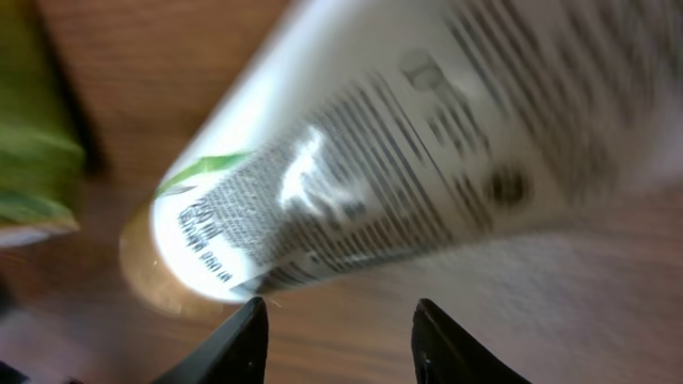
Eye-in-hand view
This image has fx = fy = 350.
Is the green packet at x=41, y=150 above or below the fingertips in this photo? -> above
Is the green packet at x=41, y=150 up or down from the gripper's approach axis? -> up
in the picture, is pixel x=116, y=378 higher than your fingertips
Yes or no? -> no
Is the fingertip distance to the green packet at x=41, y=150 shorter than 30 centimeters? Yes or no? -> yes
